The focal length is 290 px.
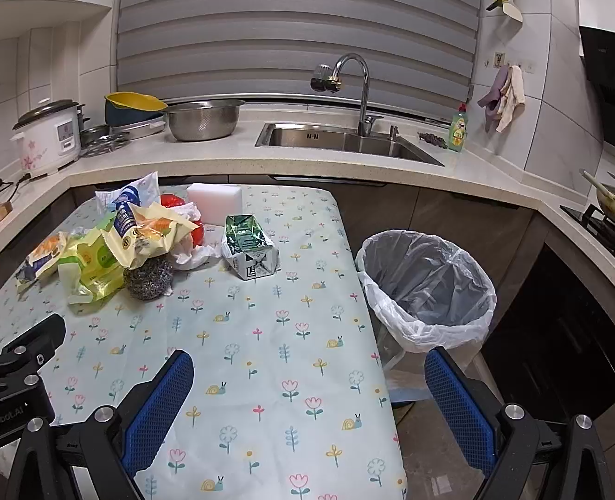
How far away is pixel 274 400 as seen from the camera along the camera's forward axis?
0.800 ft

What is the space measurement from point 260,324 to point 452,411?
0.270m

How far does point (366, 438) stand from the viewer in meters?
0.214

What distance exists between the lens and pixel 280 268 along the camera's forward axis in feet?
1.359

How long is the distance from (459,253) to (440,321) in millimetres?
156

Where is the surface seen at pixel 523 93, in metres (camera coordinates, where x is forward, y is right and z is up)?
(0.747, 0.817, 0.623)

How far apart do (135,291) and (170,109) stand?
2.335 ft

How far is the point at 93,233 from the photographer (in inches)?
11.62

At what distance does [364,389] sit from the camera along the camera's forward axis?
0.259 meters

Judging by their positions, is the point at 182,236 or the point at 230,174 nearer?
the point at 182,236

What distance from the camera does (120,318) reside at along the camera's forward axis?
0.307 metres

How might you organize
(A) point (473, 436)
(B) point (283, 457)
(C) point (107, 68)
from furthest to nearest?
1. (C) point (107, 68)
2. (B) point (283, 457)
3. (A) point (473, 436)

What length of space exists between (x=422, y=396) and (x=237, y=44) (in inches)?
51.96

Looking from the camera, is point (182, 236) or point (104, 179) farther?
point (104, 179)

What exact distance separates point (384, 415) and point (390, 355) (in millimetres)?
144

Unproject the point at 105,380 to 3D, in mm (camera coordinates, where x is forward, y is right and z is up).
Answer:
(231, -222, -136)

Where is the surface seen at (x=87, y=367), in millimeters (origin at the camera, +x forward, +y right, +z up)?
(238, -254, -128)

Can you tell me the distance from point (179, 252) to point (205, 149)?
0.459 meters

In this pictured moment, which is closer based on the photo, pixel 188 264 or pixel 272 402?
pixel 272 402

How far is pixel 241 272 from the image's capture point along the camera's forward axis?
381mm

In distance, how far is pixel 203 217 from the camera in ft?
1.653

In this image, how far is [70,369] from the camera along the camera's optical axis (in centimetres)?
22.9

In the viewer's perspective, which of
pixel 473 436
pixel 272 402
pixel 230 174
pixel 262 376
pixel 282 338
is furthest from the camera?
pixel 230 174
